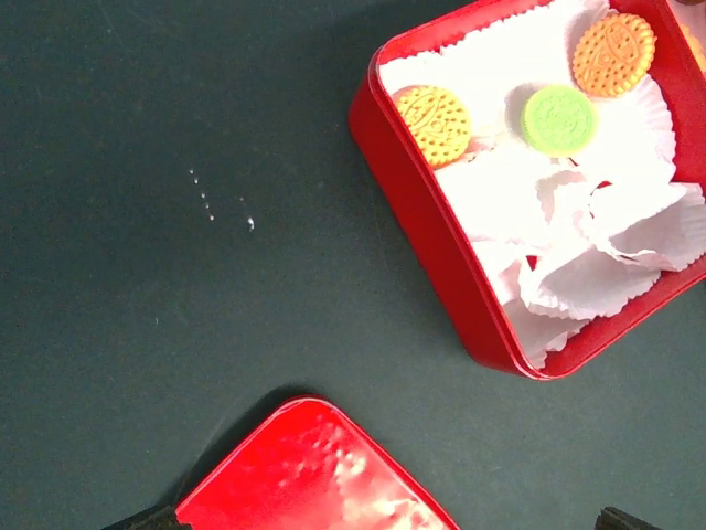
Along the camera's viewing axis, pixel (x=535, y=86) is 28.7 cm out.
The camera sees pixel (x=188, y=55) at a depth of 26.5 cm.
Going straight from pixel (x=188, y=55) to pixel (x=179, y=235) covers 9.8 cm.
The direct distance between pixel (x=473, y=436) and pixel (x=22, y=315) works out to 24.2 cm.
